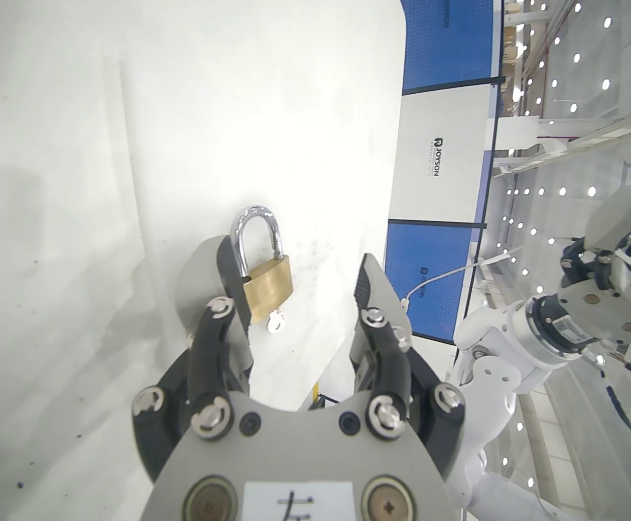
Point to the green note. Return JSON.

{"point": null}

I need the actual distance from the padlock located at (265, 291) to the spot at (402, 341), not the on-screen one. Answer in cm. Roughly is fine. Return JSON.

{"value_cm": 10}

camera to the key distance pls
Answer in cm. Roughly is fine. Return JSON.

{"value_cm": 20}

